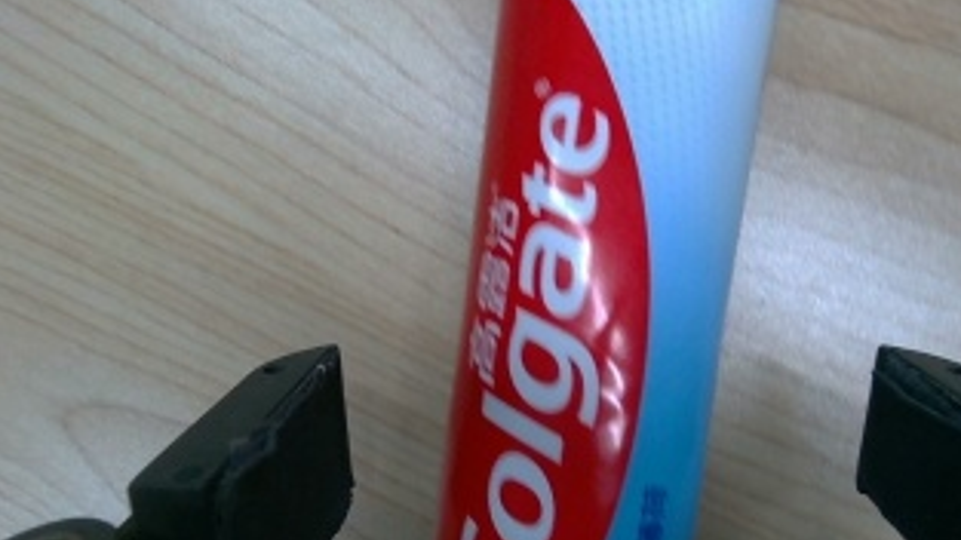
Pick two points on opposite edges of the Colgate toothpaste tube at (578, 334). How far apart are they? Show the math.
Physical span: about 3.5 cm
Endpoints: (469, 321), (716, 352)
Span in the image = sqrt((716 - 469)^2 + (352 - 321)^2) = 249 px
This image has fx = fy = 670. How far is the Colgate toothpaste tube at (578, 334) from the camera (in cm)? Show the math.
Depth = focal length * physical span / span in the image = 670 * 3.5 / 249 = 9.4 cm
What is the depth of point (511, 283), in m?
0.090
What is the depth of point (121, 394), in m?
0.124
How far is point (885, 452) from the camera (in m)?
0.086
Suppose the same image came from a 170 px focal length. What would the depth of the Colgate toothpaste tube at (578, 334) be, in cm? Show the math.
Depth = focal length * physical span / span in the image = 170 * 3.5 / 249 = 2.4 cm
